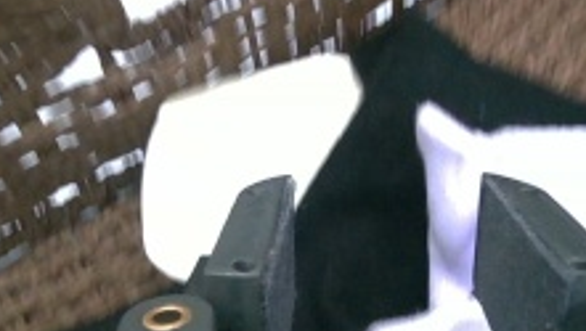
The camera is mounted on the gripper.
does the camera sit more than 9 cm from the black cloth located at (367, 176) yes
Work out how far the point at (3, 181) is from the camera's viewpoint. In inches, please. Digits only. 7.6
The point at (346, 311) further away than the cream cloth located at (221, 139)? no
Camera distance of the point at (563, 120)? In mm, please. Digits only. 193
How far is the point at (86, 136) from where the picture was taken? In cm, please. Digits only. 19.5
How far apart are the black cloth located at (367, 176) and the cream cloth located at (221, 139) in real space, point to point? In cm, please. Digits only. 5.5
